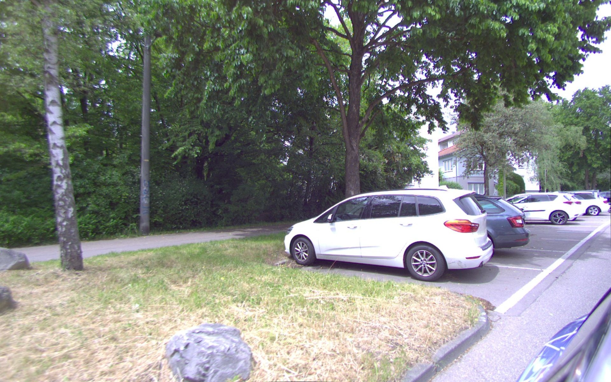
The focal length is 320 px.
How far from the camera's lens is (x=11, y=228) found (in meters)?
9.23

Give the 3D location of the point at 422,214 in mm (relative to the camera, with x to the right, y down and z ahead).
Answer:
(2181, 474, 5708)

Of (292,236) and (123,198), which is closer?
(292,236)

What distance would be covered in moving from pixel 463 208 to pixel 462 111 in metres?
8.97

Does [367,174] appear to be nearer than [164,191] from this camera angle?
No

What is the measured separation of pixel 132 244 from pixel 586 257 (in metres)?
11.4

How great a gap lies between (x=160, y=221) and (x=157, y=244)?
364 centimetres

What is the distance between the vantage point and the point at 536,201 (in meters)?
14.8

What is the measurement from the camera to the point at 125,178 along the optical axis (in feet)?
38.9

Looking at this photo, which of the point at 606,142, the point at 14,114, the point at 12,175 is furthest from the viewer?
the point at 606,142

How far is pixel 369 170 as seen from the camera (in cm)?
1898

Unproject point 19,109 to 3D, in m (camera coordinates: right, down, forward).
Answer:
(-11.71, -3.12, 13.13)

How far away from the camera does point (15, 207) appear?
395 inches

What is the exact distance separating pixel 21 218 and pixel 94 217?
6.21 ft

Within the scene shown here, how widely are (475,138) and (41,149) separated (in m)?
22.2

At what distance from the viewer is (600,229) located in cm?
1170

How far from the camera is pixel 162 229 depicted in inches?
499

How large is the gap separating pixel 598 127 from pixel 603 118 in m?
2.08

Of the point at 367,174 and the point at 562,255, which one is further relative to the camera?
the point at 367,174

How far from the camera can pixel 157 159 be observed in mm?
14229

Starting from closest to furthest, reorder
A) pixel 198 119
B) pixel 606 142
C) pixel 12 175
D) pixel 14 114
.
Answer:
pixel 12 175 → pixel 198 119 → pixel 14 114 → pixel 606 142

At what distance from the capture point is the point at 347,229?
6.55 meters

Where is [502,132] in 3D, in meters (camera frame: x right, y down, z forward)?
(13.22, -3.45, 20.75)
